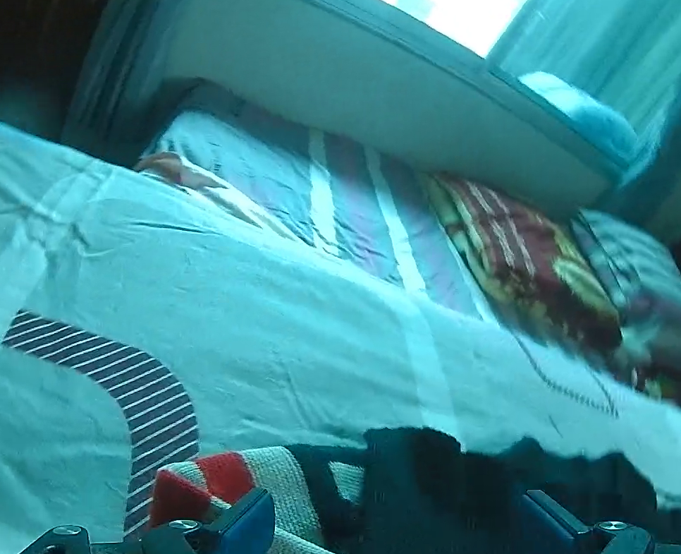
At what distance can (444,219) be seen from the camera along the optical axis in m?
1.501

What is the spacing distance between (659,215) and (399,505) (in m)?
2.189

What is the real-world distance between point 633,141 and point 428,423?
2299 mm

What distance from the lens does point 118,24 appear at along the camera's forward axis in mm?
1314

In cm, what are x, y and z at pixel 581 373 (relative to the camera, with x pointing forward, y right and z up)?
(40.7, 20.2, -7.7)

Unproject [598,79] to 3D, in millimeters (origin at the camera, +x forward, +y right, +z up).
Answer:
(2905, 1559, 1323)

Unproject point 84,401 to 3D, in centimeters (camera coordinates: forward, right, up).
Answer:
(16.8, -9.2, -4.0)

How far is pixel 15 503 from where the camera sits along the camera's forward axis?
4.96 inches

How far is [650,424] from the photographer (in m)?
0.404

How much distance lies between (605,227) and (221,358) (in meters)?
1.770

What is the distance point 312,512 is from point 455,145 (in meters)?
1.740

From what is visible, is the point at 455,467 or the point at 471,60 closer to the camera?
the point at 455,467

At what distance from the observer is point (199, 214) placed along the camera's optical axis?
11.84 inches

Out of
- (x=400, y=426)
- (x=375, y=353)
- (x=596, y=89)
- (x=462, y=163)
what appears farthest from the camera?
(x=596, y=89)

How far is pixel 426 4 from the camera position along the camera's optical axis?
1673mm

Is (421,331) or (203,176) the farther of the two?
(203,176)

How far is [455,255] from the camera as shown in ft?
4.422

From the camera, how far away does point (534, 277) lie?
1.207 m

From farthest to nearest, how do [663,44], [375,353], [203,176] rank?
[663,44] > [203,176] > [375,353]

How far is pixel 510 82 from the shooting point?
169.3 centimetres

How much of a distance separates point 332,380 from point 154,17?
144.3cm

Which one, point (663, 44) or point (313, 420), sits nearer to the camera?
point (313, 420)

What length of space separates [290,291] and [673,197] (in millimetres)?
2128
